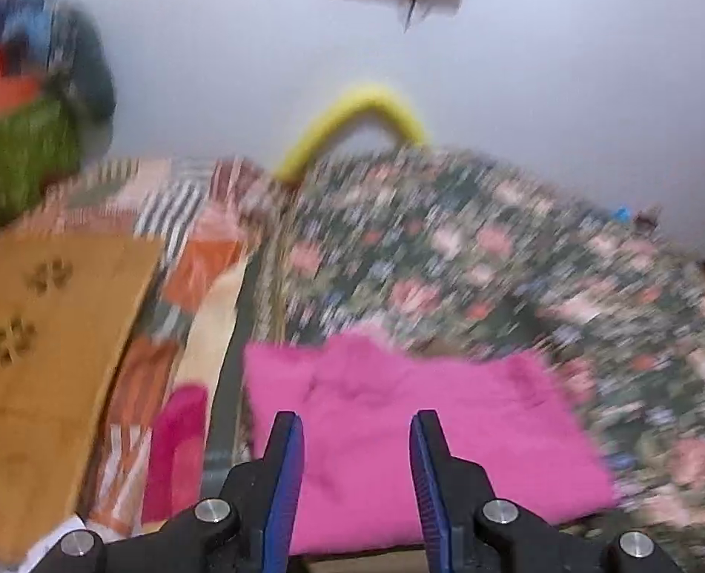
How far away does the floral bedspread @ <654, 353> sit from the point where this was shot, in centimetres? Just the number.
39.6

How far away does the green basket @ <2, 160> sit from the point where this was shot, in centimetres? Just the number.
94.2

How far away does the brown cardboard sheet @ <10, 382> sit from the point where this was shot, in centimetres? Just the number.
39.3

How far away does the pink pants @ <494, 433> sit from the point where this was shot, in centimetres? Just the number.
29.7

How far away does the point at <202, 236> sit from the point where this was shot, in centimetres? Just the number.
78.5

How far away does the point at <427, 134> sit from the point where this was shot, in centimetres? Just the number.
147.3

